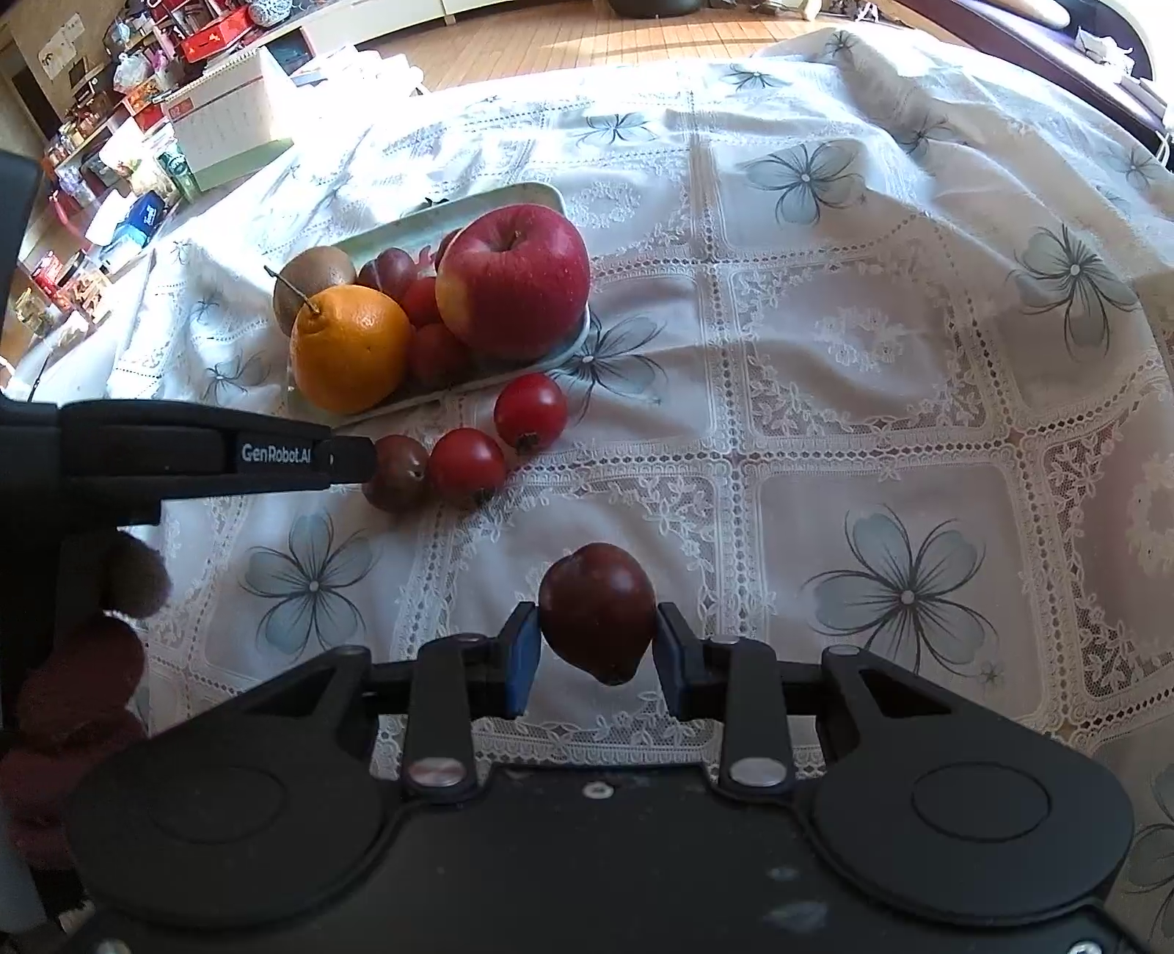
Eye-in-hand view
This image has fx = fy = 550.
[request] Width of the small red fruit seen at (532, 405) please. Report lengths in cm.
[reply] 3 centimeters.
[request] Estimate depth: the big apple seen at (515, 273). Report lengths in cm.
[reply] 22 centimeters.
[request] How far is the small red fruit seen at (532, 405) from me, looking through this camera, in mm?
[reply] 236 millimeters.
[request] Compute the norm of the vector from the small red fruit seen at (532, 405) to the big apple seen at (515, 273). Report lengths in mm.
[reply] 59 millimeters.
